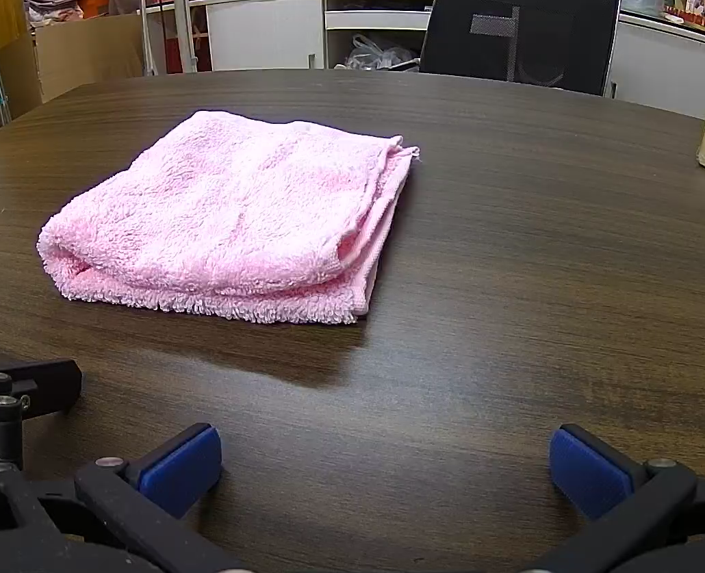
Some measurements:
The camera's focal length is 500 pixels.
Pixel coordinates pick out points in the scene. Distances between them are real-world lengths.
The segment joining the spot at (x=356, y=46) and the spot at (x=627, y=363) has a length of 64.0 in.
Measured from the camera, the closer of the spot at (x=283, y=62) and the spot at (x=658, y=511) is the spot at (x=658, y=511).
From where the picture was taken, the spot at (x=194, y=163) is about 10.4 in away.
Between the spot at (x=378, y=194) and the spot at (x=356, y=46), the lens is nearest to the spot at (x=378, y=194).
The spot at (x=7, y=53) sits 50.9 in from the camera.
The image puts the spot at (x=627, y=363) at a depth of 7.1 in.
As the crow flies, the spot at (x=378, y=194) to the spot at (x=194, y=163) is 4.0 in.
